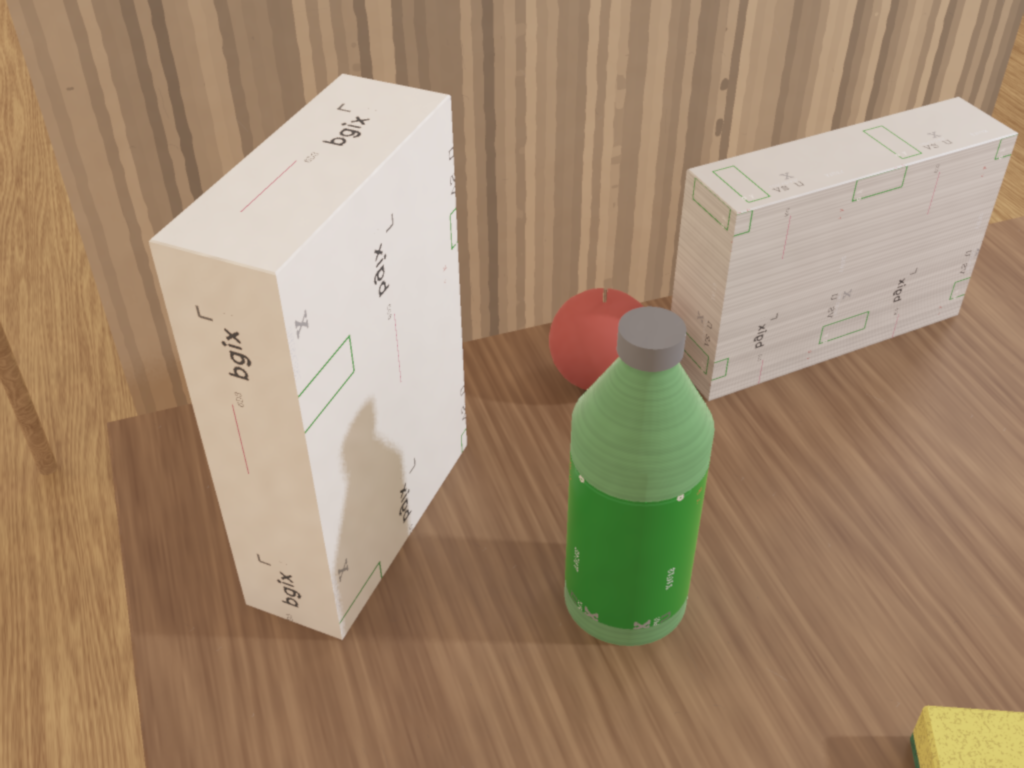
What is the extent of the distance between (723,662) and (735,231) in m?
0.244

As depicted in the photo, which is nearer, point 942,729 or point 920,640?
point 942,729

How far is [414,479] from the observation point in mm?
637

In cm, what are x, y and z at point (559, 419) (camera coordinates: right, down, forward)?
(3.1, 2.3, 72.6)

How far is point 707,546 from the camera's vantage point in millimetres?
646

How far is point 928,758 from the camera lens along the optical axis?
1.714 feet

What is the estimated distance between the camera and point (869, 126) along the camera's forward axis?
0.713 meters

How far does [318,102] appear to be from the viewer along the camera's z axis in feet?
1.773

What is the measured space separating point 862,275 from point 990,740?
31.4 centimetres

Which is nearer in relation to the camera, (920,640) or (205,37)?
(920,640)

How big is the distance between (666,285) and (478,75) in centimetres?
35.3

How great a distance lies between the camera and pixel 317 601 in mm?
583

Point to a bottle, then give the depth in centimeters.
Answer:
[636, 486], 51.3 centimeters

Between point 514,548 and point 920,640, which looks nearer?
point 920,640

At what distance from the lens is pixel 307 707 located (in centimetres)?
56.9

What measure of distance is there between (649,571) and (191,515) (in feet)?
0.930

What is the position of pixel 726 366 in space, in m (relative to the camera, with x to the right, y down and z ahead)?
(0.139, -0.011, 0.723)

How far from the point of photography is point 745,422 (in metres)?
0.723
